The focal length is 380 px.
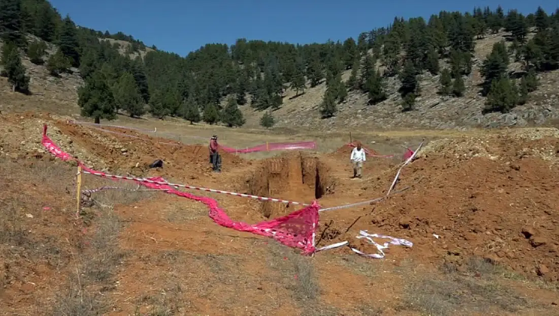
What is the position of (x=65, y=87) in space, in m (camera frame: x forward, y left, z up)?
(54.62, 30.34, 9.95)

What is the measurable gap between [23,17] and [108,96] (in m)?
60.5

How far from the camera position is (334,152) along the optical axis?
23438mm

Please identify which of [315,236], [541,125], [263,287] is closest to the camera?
[263,287]

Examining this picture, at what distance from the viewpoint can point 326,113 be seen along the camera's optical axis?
6494cm

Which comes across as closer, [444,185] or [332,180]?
[444,185]

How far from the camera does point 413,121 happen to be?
50469 millimetres

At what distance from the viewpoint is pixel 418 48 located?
67.2 metres

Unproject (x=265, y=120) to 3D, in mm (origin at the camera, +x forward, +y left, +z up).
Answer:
(57844, 2137, 5648)

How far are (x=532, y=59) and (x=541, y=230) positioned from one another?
54700mm

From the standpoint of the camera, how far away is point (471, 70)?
192ft

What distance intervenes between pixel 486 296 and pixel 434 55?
64.3 meters

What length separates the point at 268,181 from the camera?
20656 mm

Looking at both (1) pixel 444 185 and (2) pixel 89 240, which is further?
(1) pixel 444 185

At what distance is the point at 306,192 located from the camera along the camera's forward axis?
20.5 metres

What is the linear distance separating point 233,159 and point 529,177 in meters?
14.6

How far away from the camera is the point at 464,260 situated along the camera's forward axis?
7172 millimetres

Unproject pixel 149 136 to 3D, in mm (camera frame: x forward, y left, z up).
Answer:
(21688, 7354, 1202)

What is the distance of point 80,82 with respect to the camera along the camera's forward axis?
5947 cm

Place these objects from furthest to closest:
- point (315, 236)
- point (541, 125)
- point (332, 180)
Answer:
1. point (541, 125)
2. point (332, 180)
3. point (315, 236)

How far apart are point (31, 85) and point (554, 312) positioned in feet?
192

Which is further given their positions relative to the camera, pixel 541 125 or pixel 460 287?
pixel 541 125

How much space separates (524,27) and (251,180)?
72493 mm
